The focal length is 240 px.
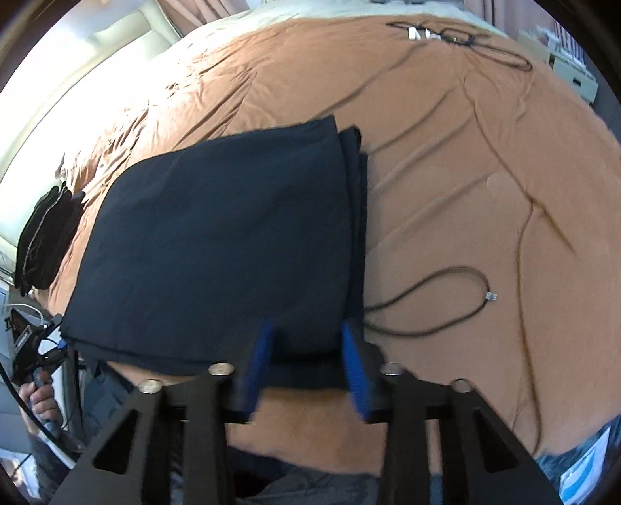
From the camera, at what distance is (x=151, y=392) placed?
0.067 meters

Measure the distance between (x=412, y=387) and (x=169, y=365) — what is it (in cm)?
17.7

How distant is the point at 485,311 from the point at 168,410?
194 mm

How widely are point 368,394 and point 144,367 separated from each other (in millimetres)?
197

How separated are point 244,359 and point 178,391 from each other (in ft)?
0.096

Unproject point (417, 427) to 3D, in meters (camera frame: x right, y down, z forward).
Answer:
(0.031, 0.050, 0.056)

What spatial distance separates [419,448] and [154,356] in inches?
8.03

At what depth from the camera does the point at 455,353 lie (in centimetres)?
14.4

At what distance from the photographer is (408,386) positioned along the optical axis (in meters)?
0.075

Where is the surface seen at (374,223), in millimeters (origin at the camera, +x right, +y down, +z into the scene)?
(51, -24, 198)

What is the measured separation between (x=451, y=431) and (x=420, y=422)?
0.052 feet

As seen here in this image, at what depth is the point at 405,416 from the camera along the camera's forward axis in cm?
6.1

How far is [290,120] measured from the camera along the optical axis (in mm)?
280

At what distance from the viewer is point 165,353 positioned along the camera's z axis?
165mm

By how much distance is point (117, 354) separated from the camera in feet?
0.577

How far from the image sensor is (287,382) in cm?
15.4

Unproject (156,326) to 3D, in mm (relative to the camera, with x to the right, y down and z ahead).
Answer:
(-127, 60, 176)

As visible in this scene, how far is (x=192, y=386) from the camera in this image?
73 mm
